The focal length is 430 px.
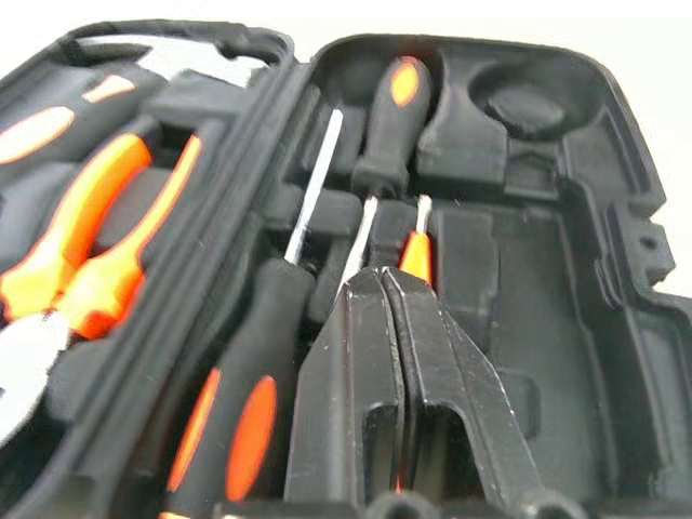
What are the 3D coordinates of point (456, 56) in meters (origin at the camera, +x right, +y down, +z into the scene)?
(0.056, -0.102, 0.211)

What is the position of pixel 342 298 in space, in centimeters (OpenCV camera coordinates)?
(0.0, 0.8, 8.9)

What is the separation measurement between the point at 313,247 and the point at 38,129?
0.431 feet

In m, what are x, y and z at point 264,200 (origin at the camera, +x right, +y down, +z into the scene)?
(-0.029, -0.022, 0.157)

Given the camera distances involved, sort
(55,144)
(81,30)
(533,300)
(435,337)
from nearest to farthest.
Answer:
(435,337), (533,300), (55,144), (81,30)

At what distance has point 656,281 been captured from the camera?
12.8cm

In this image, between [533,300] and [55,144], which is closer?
[533,300]

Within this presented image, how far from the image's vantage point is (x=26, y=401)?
11.3cm

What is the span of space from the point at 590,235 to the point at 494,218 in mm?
35

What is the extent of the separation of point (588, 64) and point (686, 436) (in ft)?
0.542

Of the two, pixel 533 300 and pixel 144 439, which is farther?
pixel 533 300

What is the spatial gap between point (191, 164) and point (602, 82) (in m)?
0.180

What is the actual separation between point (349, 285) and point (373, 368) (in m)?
0.038

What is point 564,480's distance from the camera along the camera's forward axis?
0.375 ft

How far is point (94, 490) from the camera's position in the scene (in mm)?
98

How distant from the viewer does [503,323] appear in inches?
5.64

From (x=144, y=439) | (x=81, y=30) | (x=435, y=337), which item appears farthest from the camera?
(x=81, y=30)

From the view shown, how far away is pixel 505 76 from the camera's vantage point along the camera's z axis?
20.6cm

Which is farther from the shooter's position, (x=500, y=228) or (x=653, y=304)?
(x=500, y=228)

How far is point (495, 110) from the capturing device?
7.65 inches

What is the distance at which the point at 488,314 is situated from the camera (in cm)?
12.7

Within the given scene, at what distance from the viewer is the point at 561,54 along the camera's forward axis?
0.201m
